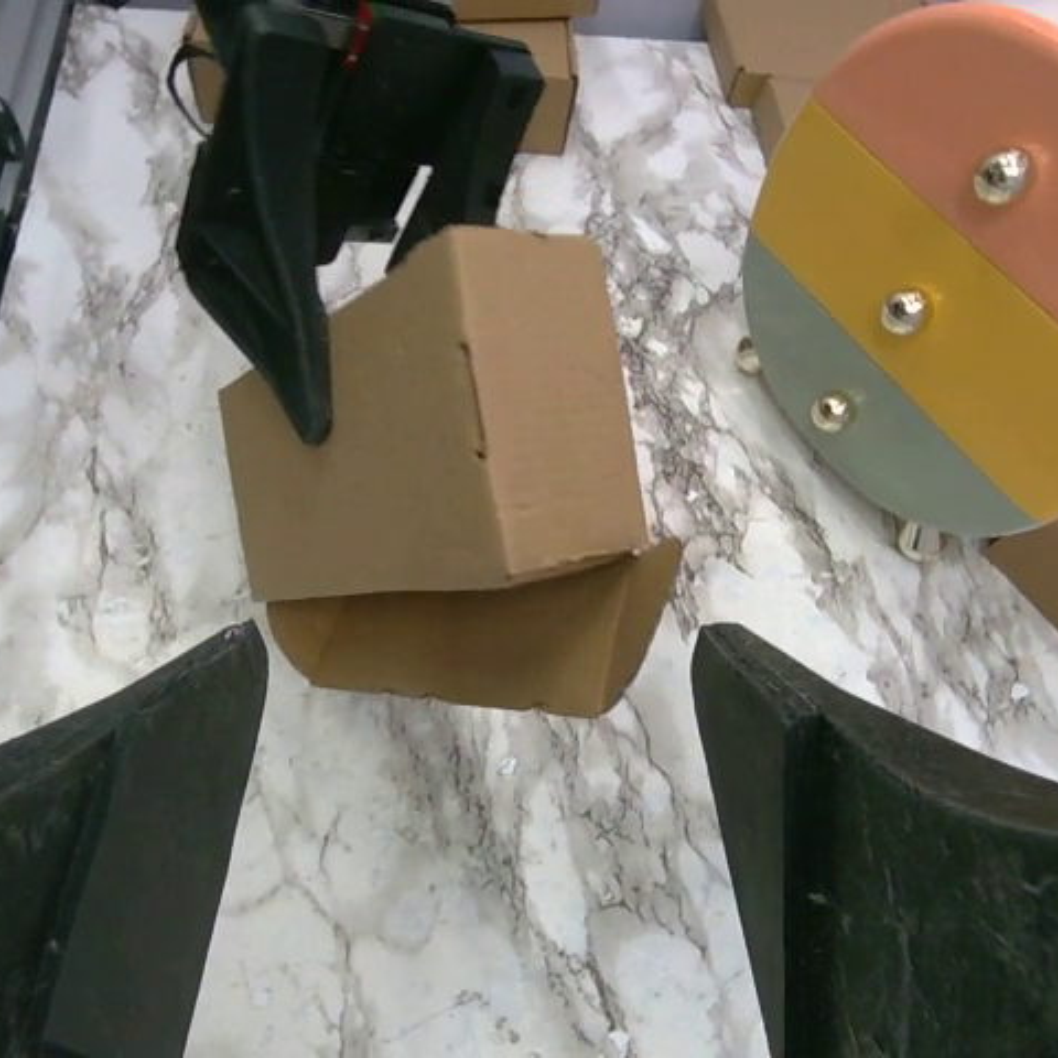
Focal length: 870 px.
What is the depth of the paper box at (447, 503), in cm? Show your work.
True span ≈ 12.9 cm
Endpoints: (388, 278), (501, 706)
Apparent span = sqrt((501 - 388)^2 + (706 - 278)^2) = 443 px
Distance = focal length * true span / apparent span = 870 * 12.9 / 443 = 25.3 cm
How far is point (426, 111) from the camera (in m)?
0.287
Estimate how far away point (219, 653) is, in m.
0.125
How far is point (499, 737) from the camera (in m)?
0.419
